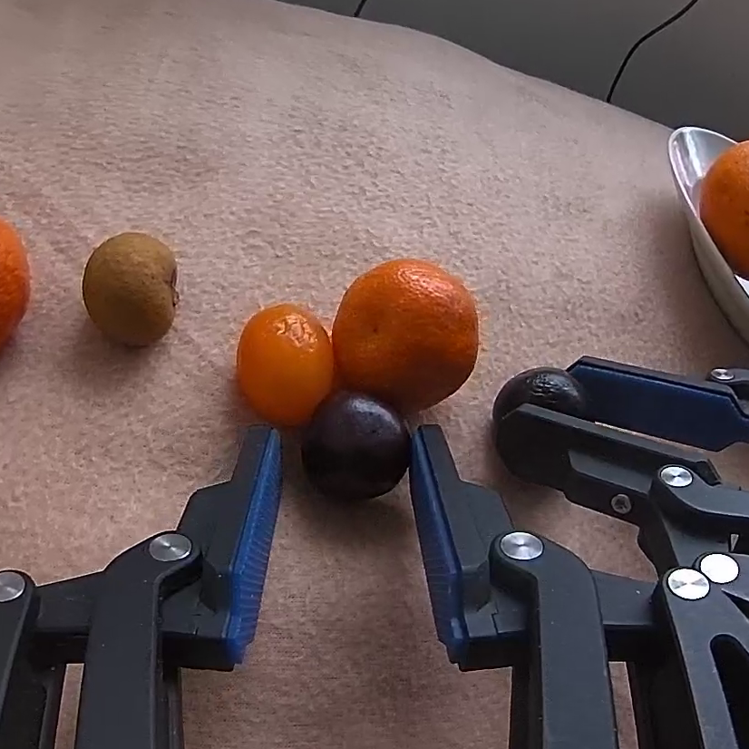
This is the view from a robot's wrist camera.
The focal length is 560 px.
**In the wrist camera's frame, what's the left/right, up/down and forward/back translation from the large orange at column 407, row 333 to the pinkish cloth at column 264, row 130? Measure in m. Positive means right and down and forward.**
[-0.043, -0.069, 0.070]

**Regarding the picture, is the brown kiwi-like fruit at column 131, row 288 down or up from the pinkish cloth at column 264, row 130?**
down

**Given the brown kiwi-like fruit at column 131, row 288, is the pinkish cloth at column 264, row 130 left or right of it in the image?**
right

